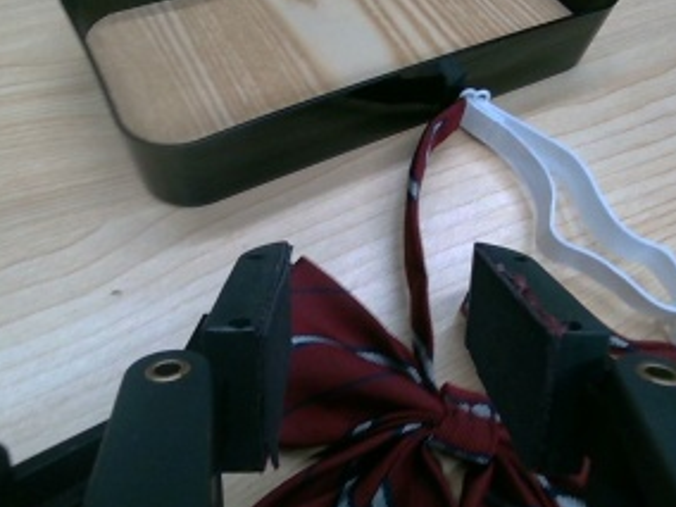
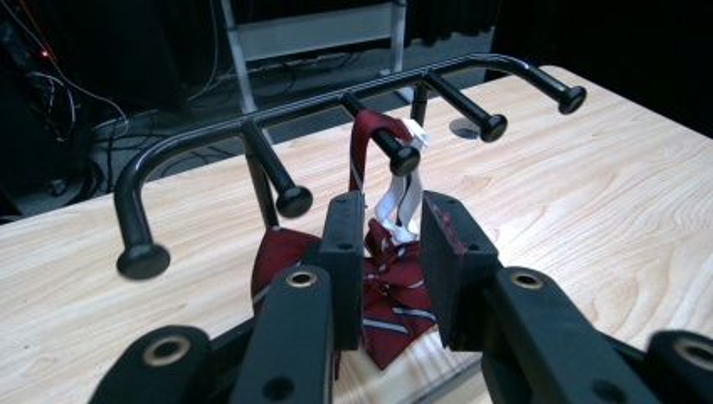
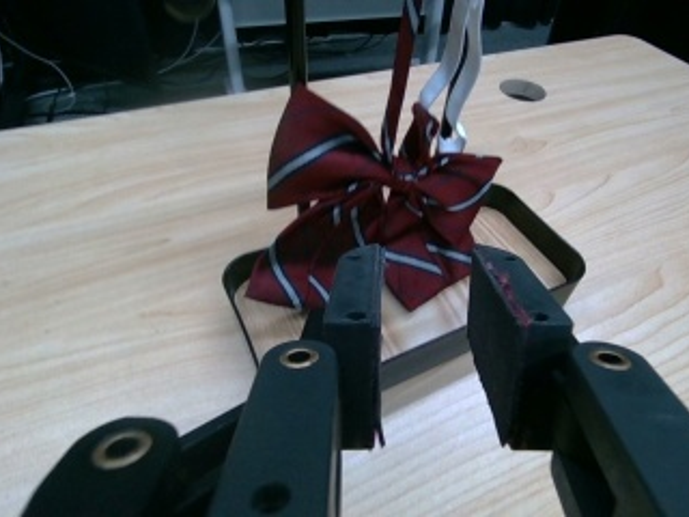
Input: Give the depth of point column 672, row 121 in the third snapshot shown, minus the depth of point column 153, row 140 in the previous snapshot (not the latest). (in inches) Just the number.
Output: -44.0
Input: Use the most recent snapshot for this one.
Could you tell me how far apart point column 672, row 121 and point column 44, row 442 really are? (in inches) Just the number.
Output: 22.2
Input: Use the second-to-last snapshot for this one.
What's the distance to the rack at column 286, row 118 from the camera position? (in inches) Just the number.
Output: 6.0
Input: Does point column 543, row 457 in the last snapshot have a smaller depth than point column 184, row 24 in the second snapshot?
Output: yes
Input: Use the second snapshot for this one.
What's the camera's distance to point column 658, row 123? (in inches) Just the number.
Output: 18.7
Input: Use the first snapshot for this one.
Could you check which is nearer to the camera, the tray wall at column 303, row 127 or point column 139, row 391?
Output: point column 139, row 391
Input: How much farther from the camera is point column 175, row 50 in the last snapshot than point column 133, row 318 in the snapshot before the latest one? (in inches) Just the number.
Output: 60.8
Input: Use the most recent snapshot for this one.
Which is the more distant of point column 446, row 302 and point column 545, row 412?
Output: point column 446, row 302
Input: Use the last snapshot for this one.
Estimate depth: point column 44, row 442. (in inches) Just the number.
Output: 9.0
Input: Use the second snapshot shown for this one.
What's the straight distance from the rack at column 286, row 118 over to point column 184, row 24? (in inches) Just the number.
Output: 72.0
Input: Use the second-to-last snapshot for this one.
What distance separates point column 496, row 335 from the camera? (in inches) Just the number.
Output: 2.8
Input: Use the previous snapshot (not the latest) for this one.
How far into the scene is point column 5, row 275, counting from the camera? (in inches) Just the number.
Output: 12.5
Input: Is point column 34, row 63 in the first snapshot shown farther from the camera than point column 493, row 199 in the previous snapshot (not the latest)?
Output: no
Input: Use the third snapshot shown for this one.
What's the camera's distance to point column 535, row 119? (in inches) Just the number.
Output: 17.2
